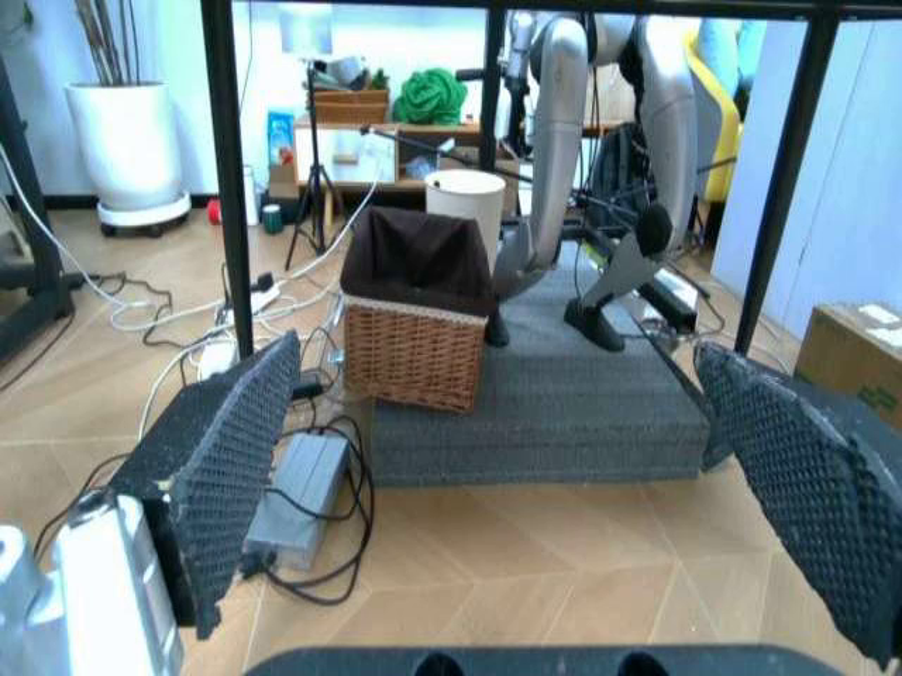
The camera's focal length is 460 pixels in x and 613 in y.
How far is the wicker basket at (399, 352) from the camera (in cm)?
98.4
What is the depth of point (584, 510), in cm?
99.9
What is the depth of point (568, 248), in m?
1.880
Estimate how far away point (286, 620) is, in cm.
79.2
